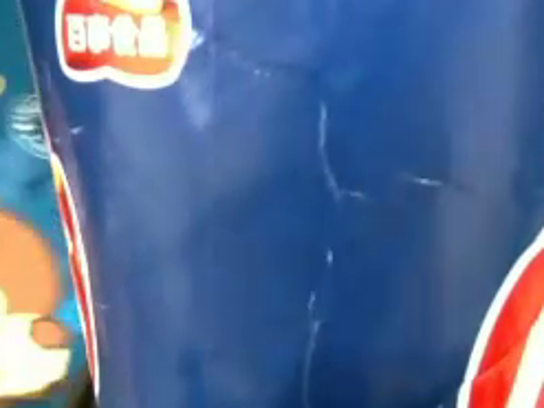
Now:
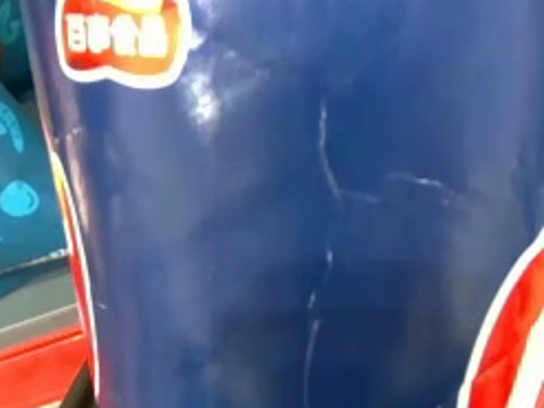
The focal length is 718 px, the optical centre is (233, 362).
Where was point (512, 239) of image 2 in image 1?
on the gripper
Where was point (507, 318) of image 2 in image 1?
on the gripper
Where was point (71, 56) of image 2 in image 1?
on the gripper
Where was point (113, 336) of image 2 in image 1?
on the gripper
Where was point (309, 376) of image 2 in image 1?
on the gripper
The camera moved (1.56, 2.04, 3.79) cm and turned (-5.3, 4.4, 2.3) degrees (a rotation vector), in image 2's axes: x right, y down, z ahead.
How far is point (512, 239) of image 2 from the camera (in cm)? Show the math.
In image 1: it moves with the camera, so can't triangulate
Estimated depth: about 4.7 cm
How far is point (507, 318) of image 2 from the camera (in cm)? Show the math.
In image 1: it moves with the camera, so can't triangulate
Estimated depth: about 5.0 cm
